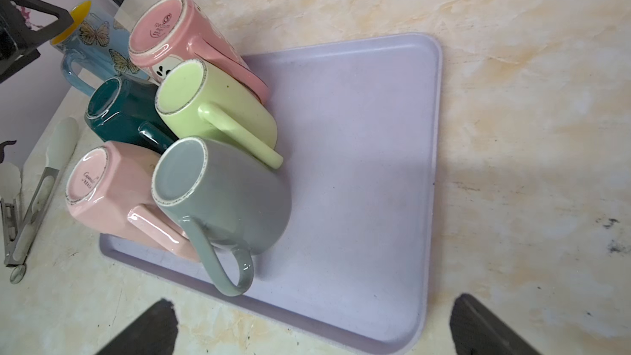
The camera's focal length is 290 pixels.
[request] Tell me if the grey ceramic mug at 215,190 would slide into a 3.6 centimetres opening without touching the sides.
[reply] no
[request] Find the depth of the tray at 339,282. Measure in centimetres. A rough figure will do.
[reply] That's 23 centimetres.
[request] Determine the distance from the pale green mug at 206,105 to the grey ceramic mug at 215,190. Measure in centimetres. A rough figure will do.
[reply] Around 8 centimetres.
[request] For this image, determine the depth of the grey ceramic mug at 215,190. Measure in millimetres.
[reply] Looks like 207 millimetres.
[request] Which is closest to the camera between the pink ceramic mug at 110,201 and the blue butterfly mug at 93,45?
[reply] The pink ceramic mug, I think.
